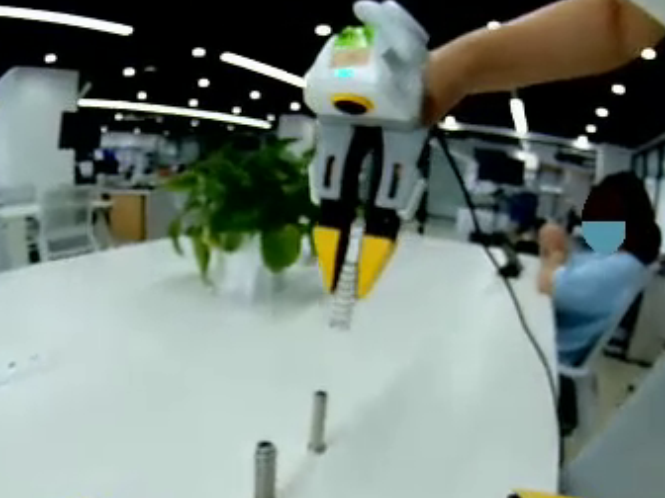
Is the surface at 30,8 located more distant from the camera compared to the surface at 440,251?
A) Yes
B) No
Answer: A
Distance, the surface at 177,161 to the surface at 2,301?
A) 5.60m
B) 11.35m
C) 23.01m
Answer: A
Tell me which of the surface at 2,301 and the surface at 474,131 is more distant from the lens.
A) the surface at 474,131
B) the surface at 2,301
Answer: A
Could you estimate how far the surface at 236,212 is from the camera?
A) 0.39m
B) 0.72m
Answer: B
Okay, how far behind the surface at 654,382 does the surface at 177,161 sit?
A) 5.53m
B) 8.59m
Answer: A
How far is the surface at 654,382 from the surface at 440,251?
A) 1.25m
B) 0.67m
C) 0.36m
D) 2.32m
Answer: A
